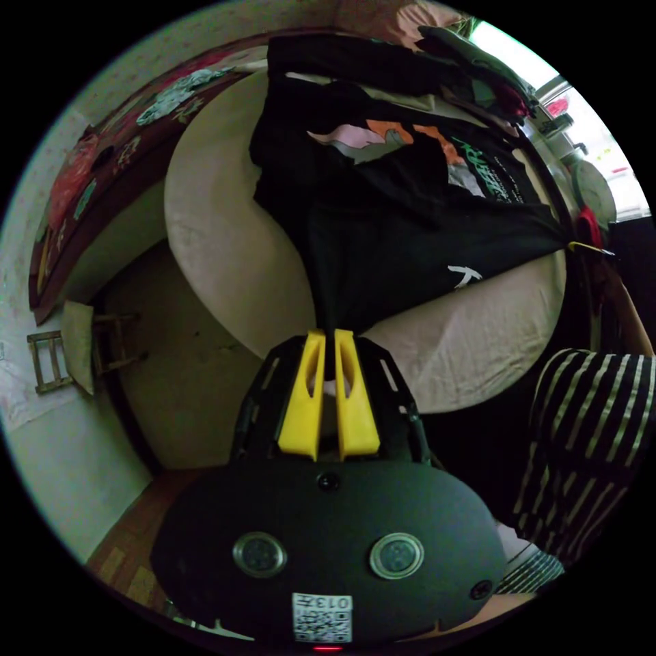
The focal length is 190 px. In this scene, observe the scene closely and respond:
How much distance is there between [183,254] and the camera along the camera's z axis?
19.3 cm

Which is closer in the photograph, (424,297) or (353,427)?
(353,427)

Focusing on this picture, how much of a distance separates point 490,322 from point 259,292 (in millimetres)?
321

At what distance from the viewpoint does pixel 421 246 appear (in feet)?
0.646

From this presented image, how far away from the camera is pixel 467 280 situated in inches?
8.55

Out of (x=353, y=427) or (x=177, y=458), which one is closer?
(x=353, y=427)

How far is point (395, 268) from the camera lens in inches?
7.80

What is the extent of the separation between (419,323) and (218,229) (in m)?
0.275

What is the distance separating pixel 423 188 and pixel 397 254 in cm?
12.0

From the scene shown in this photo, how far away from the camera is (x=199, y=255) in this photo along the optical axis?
0.196m

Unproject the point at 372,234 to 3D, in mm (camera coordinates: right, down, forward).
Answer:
(45, -108, 192)

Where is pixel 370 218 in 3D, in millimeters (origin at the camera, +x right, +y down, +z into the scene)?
(44, -130, 193)

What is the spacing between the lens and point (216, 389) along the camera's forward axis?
3.106ft

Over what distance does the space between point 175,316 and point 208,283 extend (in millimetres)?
1018

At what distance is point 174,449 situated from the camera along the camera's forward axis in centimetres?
91.0

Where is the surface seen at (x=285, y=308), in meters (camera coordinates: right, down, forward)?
(-0.050, -0.027, 0.209)

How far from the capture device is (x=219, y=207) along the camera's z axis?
7.58 inches

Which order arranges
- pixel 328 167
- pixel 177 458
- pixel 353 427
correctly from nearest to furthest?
pixel 353 427 → pixel 328 167 → pixel 177 458

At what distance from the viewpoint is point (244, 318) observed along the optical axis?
20.7cm

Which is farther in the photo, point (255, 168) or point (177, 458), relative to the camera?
point (177, 458)

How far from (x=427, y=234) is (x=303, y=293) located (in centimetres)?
16.5

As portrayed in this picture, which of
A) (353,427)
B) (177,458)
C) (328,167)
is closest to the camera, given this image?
(353,427)

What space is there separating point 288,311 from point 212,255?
0.391 ft
